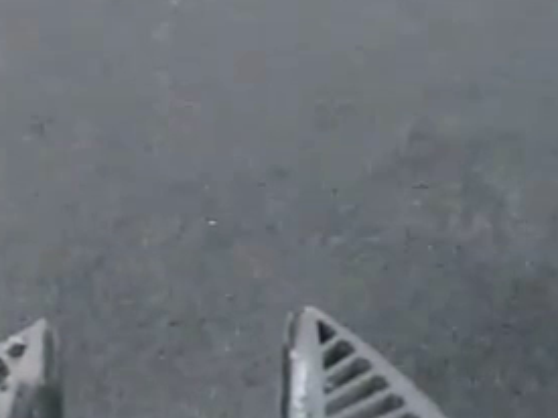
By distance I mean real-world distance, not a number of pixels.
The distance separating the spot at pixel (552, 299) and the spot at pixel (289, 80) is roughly 10 cm.
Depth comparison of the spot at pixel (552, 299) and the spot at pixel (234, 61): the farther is the spot at pixel (234, 61).
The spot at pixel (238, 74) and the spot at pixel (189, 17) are 3 cm apart.
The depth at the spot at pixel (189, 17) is 31 cm.
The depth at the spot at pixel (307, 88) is 29 cm.
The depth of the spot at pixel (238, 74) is 29 cm.
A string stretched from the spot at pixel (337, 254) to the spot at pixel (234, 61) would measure 8 cm.
